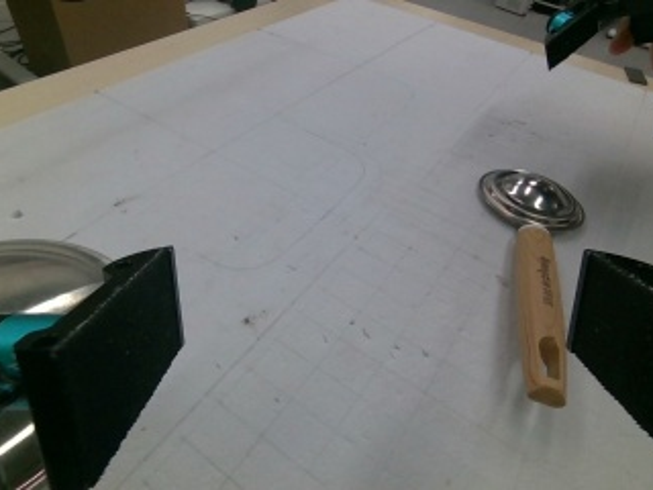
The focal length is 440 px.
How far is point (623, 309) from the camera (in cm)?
8.0
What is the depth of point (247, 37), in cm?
46.4
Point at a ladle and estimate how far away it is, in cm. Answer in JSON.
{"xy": [529, 201], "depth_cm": 30.7}
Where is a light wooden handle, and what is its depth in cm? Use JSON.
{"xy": [539, 297], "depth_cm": 22.0}
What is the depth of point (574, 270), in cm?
27.1
